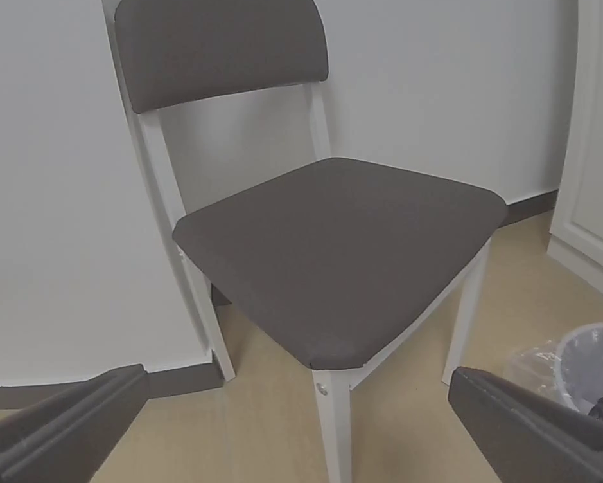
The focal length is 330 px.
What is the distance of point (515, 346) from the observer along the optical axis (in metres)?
0.713

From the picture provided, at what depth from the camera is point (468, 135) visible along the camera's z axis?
0.911 m

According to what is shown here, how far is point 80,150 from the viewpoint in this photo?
425 millimetres

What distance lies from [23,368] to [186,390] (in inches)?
15.21

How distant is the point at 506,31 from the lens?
0.767 metres

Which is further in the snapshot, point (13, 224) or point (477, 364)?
point (477, 364)

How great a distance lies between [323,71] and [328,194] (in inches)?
10.81

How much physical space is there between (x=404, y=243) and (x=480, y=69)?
0.775 meters

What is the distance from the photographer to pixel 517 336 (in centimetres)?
73.6

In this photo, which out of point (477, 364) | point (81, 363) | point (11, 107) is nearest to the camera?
point (11, 107)

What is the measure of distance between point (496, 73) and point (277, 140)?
0.697 meters

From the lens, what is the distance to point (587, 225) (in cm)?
77.7

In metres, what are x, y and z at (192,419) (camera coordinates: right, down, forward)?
(-0.234, 0.390, 0.661)

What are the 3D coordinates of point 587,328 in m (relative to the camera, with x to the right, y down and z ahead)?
(0.472, 0.154, 0.440)

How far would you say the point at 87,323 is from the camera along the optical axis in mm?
573

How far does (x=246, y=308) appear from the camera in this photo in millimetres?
322

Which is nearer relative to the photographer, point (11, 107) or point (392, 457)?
point (11, 107)

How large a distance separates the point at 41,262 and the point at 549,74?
1.484 meters

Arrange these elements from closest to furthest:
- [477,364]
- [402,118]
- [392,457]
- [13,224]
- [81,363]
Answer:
[13,224] → [392,457] → [81,363] → [477,364] → [402,118]

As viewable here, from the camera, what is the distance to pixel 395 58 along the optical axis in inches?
29.38

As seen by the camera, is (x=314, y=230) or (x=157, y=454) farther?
(x=157, y=454)

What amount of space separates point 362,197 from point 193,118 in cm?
44.8

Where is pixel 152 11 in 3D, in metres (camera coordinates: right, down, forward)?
(-0.211, -0.319, 0.374)
